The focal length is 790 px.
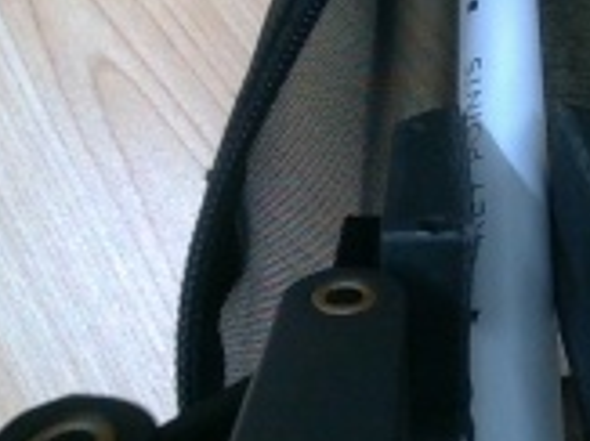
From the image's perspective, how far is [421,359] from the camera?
7.8cm

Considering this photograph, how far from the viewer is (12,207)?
0.18 meters

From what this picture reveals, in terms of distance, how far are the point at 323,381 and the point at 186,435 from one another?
15 millimetres

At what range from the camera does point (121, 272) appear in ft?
0.56

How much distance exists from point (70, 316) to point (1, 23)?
71 mm

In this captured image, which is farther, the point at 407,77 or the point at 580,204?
the point at 407,77

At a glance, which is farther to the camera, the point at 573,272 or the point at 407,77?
the point at 407,77

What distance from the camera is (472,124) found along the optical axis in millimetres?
99

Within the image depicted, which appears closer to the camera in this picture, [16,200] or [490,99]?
[490,99]

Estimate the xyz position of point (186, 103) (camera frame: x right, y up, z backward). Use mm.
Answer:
(-23, 26, -175)

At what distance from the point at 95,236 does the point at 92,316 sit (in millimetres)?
16

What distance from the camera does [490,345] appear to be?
0.09 meters

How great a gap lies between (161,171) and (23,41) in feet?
0.16

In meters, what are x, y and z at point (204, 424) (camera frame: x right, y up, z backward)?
(-0.007, -0.018, -0.073)

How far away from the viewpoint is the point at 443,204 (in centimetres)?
7.9

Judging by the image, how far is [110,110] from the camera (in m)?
0.18

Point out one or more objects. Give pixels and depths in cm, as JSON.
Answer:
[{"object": "smooth white cylindrical pen", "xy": [497, 12], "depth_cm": 10.4}]

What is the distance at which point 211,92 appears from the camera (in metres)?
0.17
